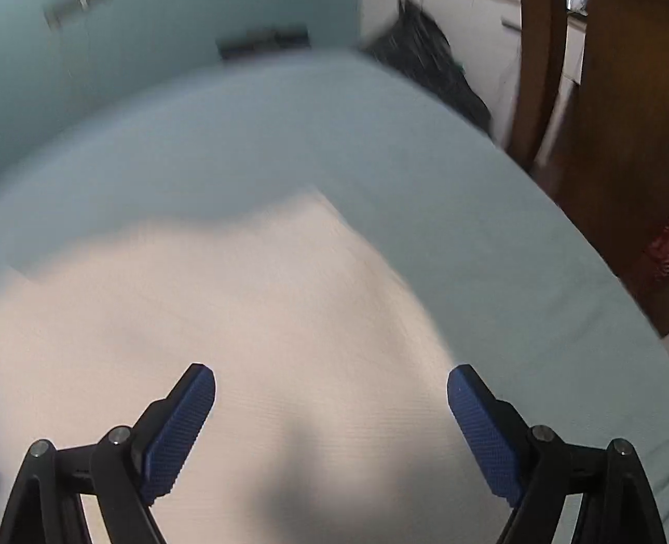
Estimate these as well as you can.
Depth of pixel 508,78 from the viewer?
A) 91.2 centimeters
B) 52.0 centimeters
A) 91.2 centimeters
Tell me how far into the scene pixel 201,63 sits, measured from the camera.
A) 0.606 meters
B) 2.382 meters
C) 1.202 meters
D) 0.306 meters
C) 1.202 meters
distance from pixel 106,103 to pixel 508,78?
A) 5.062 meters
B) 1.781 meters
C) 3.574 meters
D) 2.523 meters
B) 1.781 meters
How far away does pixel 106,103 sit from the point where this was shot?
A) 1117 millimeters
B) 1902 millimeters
A) 1117 millimeters
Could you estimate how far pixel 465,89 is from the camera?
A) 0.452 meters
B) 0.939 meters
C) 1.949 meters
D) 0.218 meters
B) 0.939 meters
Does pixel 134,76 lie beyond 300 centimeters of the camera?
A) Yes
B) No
B) No
